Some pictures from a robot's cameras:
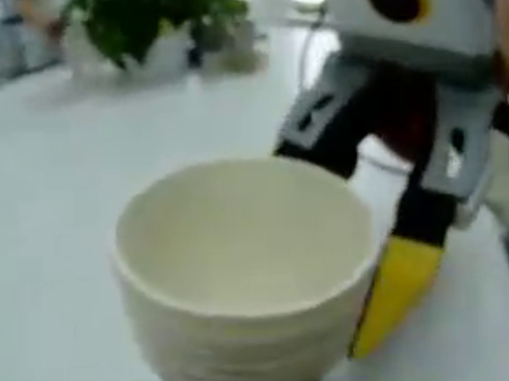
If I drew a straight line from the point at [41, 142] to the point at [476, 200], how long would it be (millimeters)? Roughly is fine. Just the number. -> 539
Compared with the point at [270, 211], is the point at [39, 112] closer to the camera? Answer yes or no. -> No
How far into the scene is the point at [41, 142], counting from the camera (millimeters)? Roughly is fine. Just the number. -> 484
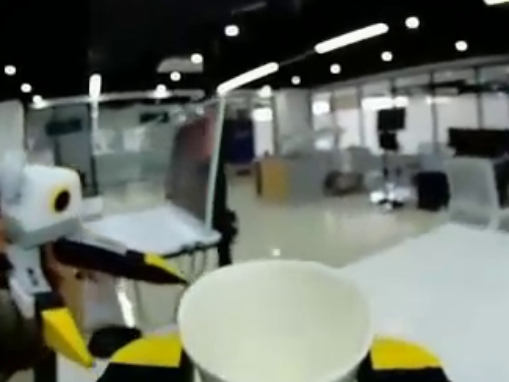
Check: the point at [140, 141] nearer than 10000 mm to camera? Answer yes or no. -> Yes
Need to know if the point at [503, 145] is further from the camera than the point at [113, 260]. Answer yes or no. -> Yes
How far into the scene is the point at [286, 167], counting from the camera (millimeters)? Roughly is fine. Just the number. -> 5563
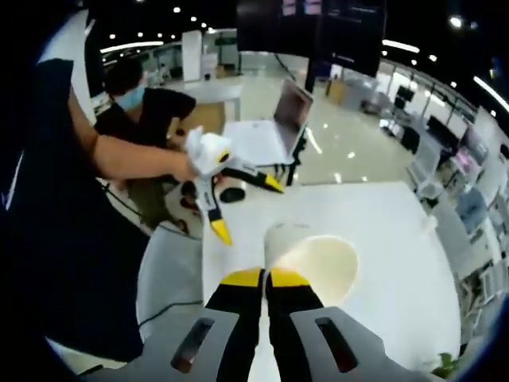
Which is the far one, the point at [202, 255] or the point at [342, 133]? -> point at [342, 133]
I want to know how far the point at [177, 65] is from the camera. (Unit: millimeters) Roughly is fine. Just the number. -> 4558
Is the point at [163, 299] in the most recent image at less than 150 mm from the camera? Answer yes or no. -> No
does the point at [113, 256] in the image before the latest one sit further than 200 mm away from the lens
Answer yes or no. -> Yes
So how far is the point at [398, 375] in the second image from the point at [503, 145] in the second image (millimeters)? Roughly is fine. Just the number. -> 5417
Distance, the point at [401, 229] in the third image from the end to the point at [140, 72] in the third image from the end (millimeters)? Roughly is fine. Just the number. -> 719
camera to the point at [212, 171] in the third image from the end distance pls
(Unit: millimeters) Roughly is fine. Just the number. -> 123
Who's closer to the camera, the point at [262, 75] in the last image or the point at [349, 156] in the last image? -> point at [349, 156] in the last image
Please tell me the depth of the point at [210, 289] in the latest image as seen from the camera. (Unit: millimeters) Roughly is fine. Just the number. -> 417
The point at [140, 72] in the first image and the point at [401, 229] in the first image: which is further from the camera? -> point at [140, 72] in the first image
